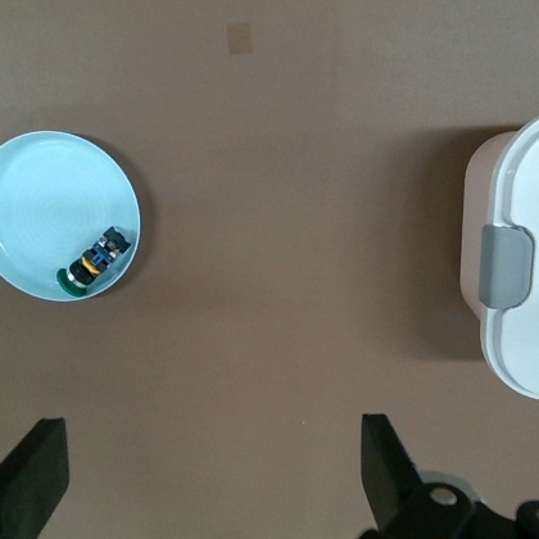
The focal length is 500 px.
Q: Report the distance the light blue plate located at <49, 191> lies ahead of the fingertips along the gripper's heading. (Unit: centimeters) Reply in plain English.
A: Along where the gripper points, the separation between its tips and the light blue plate located at <49, 191> is 38.4 cm.
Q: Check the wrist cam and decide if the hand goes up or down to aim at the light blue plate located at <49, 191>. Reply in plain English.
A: The gripper, to aim squarely at the light blue plate located at <49, 191>, must move in the image up.
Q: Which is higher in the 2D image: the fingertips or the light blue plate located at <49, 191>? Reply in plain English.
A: In the 2D image, the light blue plate located at <49, 191> appears higher than the fingertips.
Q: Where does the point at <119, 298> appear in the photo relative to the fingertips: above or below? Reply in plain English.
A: The point at <119, 298> appears above the fingertips in the photo.
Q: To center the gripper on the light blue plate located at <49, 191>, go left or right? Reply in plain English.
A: To reach the light blue plate located at <49, 191>, the hand has to go left.
